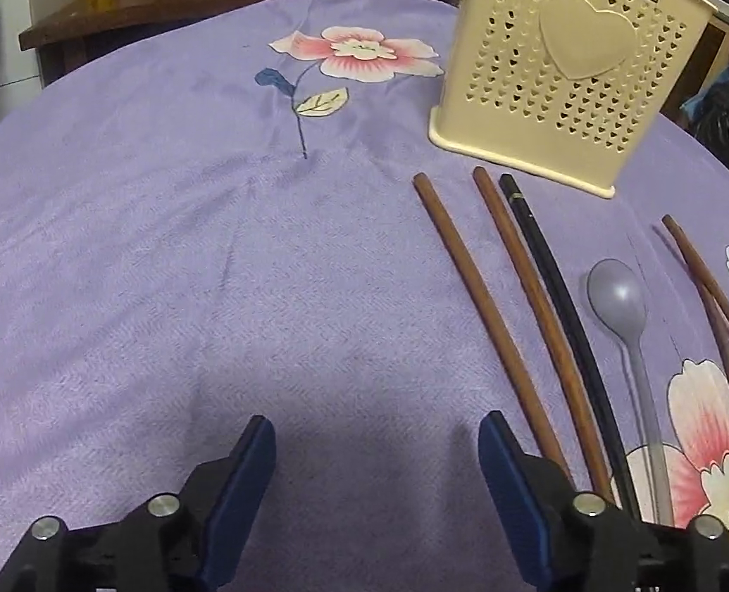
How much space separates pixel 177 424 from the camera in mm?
123

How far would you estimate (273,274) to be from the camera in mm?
167

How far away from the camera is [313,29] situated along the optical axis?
0.387 m

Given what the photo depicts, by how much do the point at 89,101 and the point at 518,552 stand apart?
0.361 m

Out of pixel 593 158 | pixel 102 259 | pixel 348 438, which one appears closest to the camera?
pixel 348 438

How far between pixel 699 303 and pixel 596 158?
111mm

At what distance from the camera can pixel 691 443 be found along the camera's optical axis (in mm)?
140

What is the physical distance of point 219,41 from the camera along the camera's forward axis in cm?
34.4

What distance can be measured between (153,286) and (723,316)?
0.305 meters

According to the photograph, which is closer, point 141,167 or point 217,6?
point 141,167

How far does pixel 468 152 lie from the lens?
0.821 feet

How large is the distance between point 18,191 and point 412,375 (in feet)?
0.770

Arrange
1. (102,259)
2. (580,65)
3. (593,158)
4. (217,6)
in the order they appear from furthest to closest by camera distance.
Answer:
(217,6)
(593,158)
(580,65)
(102,259)

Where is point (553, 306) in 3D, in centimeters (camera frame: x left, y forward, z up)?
(-8.4, 18.0, -0.4)

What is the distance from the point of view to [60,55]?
0.588m

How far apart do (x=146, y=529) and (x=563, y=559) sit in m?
0.077

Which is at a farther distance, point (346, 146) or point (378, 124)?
point (378, 124)

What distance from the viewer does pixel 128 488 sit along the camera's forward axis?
106 millimetres

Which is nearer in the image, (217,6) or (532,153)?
(532,153)

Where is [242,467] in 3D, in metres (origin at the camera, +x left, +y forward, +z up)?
(0.028, 0.091, -0.039)

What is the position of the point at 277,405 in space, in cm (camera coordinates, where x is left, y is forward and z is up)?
(2.8, 13.3, -3.5)

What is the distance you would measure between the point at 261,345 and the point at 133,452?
5.8cm

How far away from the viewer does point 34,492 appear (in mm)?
97
